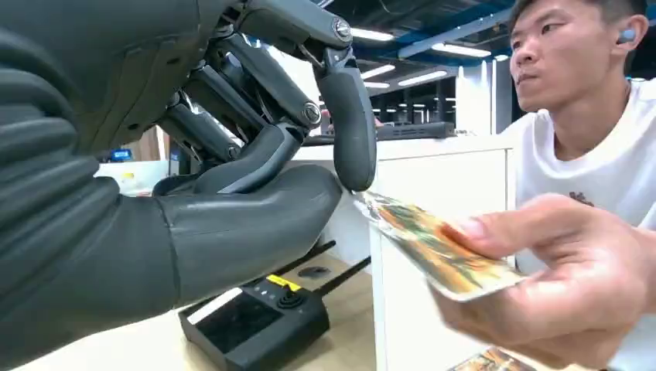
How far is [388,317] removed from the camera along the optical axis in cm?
29.8

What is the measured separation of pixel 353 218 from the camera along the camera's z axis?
0.590m

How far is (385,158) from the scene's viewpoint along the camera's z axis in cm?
28.1

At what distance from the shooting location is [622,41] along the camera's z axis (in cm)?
42.3

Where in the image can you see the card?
[433, 246]
